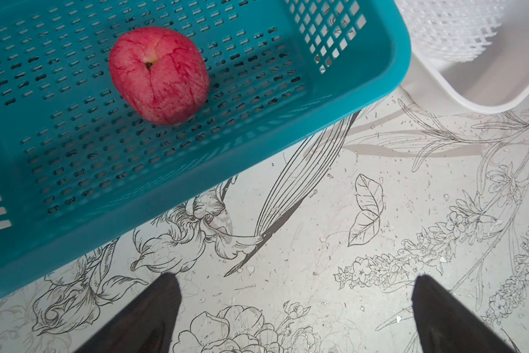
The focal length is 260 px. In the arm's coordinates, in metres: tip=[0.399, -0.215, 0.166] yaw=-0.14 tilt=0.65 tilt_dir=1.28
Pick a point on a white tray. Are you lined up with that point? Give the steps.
White tray: at (500, 104)
Spot straight below the gripper: (279, 228)
Offset right in the picture ≈ 0.181 m
Offset up in the picture ≈ 0.100 m
Picture right, in the arm's axes = (cos(yaw), sin(yaw)) = (cos(-0.14), sin(-0.14)) = (0.990, -0.140)
Picture up, in the arm's axes = (-sin(yaw), cos(yaw)) = (0.140, 0.990)
Move = offset right × picture right + offset up × picture up = 0.181 × (0.990, -0.140) + 0.100 × (0.140, 0.990) = (0.193, 0.074) m
Target = tip + move = (0.399, -0.215) + (0.193, 0.074) = (0.592, -0.141) m
Length of the move = √(0.193² + 0.074²) = 0.207 m
Lined up (within 0.02 m)? 0.207 ≥ 0.02, so no
